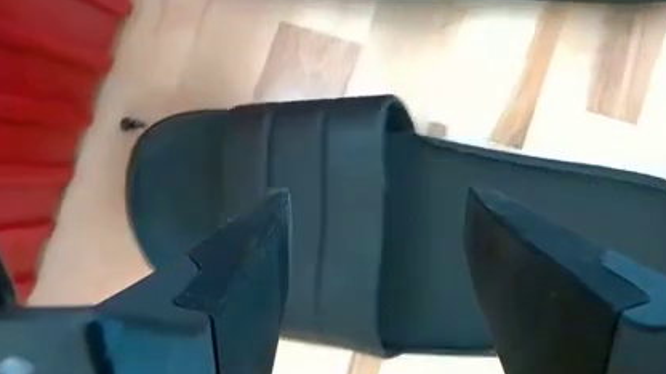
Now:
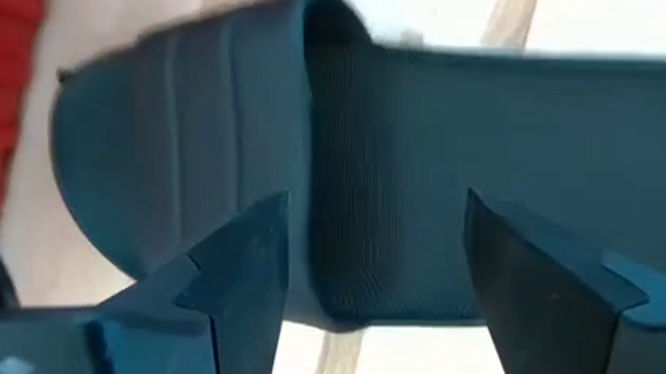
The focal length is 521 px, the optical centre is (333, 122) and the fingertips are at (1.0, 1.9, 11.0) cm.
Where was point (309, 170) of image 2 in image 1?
[381, 236]
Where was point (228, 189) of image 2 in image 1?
[313, 247]
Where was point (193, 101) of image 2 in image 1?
[282, 171]
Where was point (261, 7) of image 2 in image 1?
[347, 101]
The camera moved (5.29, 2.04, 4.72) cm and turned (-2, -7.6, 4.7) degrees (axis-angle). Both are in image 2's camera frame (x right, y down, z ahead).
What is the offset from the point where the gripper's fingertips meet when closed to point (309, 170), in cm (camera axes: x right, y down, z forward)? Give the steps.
In image 1: (381, 236)
Lens distortion: small
With the camera's turn undone = (381, 236) rotated by (2, 7.6, -4.7) degrees = (460, 212)
Parallax in x = 460 - 309 = 151 px
Pixels from centre = 460 - 333 = 127 px
Depth = (focal length * move right - pixels from centre * move ahead) / parallax = (521 * 5.29 - 127 * 4.72) / 151 = (2756.09 - 599.44) / 151 = 2156.65 / 151 = 14.3 cm
Right of the camera = (x - centre x) * depth / focal length = (309 - 333) * 14.3 / 521 = -0.7 cm
Down from the camera = (y - centre y) * depth / focal length = (170 - 122) * 14.3 / 521 = 1.3 cm
From the fingertips = (right, down, depth) - fingertips = (-0.7, 1.3, 14.3) - (1.0, 1.9, 11.0) = (-1.7, -0.6, 3.3) cm
Between the fingers? no
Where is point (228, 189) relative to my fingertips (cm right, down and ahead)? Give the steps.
In image 1: (313, 247)
Lens distortion: small
With the camera's turn undone = (313, 247) rotated by (2, 7.6, -4.7) degrees = (392, 227)
Parallax in x = 392 - 228 = 164 px
Pixels from centre = 392 - 333 = 59 px
Depth = (focal length * move right - pixels from centre * move ahead) / parallax = (521 * 5.29 - 59 * 4.72) / 164 = (2756.09 - 278.48) / 164 = 2477.61 / 164 = 15.1 cm
Right of the camera = (x - centre x) * depth / focal length = (228 - 333) * 15.1 / 521 = -3.0 cm
Down from the camera = (y - centre y) * depth / focal length = (189 - 122) * 15.1 / 521 = 1.9 cm
From the fingertips = (right, down, depth) - fingertips = (-3.0, 1.9, 15.1) - (1.0, 1.9, 11.0) = (-4.0, 0.0, 4.1) cm
Between the fingers? no
